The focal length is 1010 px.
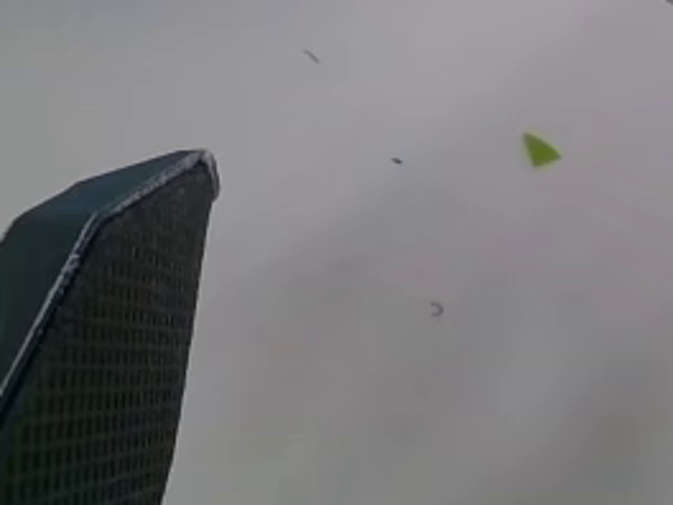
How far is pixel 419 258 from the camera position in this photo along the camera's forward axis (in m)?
0.260

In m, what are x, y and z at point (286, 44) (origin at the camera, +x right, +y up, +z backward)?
(-0.015, 0.062, -0.299)

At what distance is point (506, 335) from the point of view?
0.248 meters

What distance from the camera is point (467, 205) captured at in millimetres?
273

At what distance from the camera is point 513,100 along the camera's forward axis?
0.296 m

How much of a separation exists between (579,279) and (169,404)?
18.5 cm

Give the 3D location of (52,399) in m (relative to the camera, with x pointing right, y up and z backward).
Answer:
(-0.018, -0.009, -0.069)

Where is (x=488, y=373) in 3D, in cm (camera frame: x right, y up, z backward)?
(3.6, -2.8, -24.0)

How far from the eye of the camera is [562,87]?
0.987ft

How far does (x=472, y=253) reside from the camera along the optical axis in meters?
0.263

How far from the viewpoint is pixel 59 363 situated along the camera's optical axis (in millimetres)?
70

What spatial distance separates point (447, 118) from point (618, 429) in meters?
0.103

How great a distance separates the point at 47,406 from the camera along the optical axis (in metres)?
0.069

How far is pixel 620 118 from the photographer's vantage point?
29.6 centimetres
